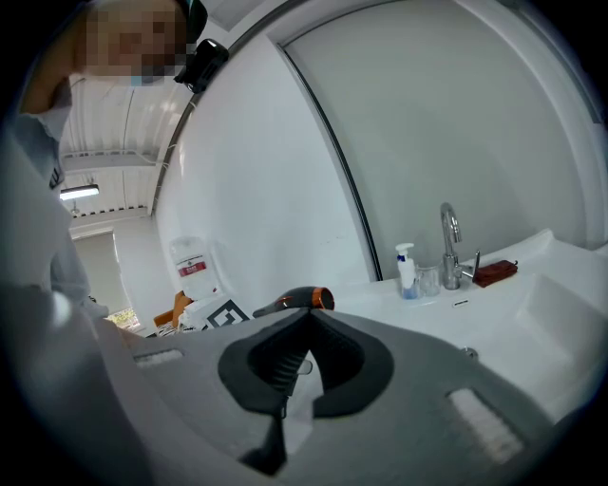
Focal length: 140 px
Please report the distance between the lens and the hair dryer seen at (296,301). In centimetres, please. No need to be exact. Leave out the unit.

27

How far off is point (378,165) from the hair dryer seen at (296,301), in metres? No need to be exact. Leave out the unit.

0.62

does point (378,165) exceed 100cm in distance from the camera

No

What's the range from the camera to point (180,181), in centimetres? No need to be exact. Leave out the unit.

126

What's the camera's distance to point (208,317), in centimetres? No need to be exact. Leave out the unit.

18

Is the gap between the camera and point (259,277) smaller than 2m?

Yes

